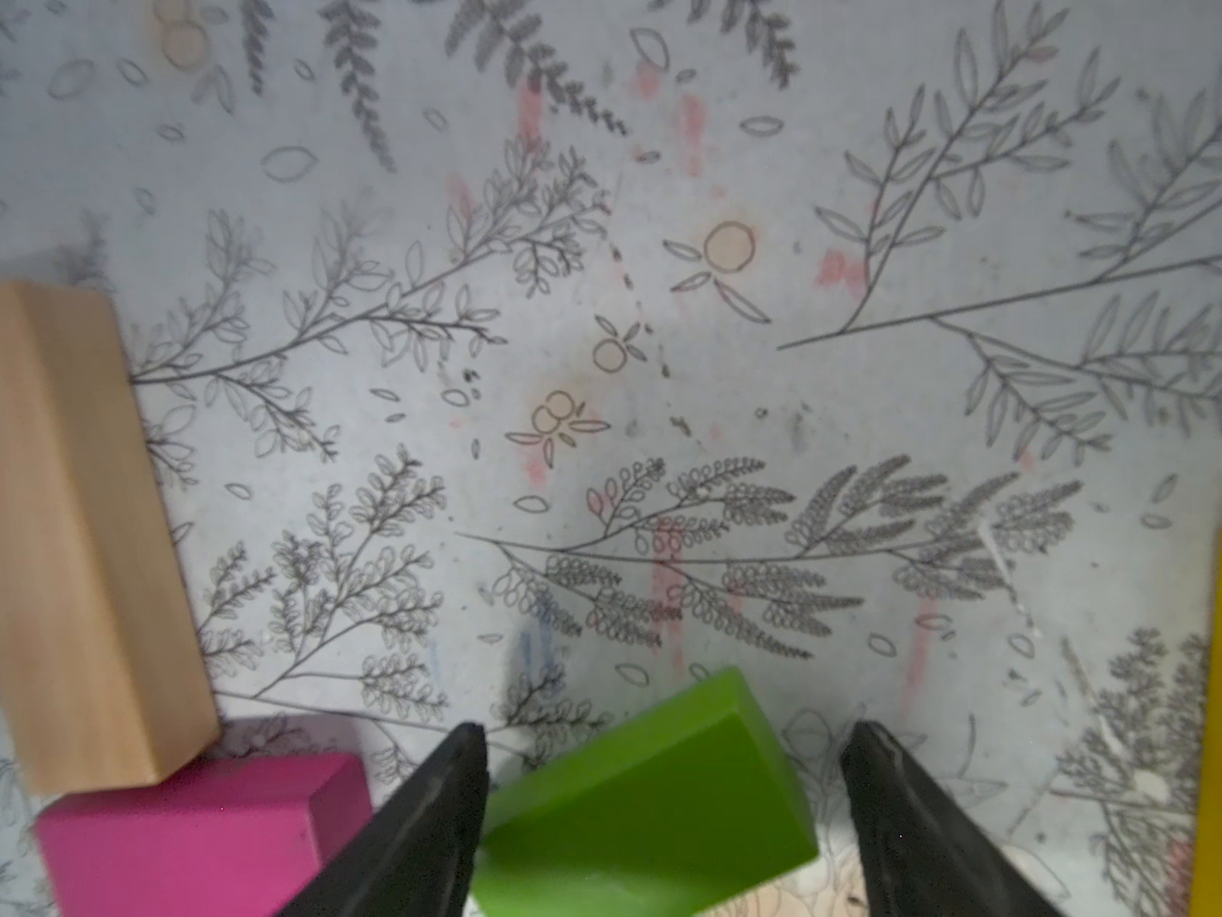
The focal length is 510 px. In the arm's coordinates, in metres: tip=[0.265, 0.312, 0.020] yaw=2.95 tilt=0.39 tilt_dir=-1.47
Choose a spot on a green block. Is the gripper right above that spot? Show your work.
Green block: pixel (667, 816)
Going straight down, the gripper lands at: (670, 751)
Offset right in the image ≈ 0.000 m
Offset up in the image ≈ -0.005 m
Image right, in the arm's axes = (cos(yaw), sin(yaw)) = (cos(2.95), sin(2.95)) = (-0.982, 0.190)
Image up, in the arm's axes = (-sin(yaw), cos(yaw)) = (-0.190, -0.982)
Move = offset right × image right + offset up × image up = 0.000 × (-0.982, 0.190) + (-0.005) × (-0.190, -0.982) = (0.001, 0.005) m
New position = tip + move = (0.265, 0.312) + (0.001, 0.005) = (0.266, 0.317) m
Distance to move = √(0.001² + 0.005²) = 0.005 m
Lined up (within 0.02 m)? 0.005 < 0.02, so yes
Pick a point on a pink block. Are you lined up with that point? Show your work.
Pink block: pixel (213, 842)
Going straight down, the gripper lands at: (670, 751)
Offset right in the image ≈ -0.086 m
Offset up in the image ≈ -0.018 m
Image right, in the arm's axes = (cos(yaw), sin(yaw)) = (cos(2.95), sin(2.95)) = (-0.982, 0.190)
Image up, in the arm's axes = (-sin(yaw), cos(yaw)) = (-0.190, -0.982)
Move = offset right × image right + offset up × image up = -0.086 × (-0.982, 0.190) + (-0.018) × (-0.190, -0.982) = (0.088, 0.001) m
New position = tip + move = (0.265, 0.312) + (0.088, 0.001) = (0.353, 0.313) m
Distance to move = √(0.088² + 0.001²) = 0.088 m
Lined up (within 0.02 m)? 0.088 ≥ 0.02, so no
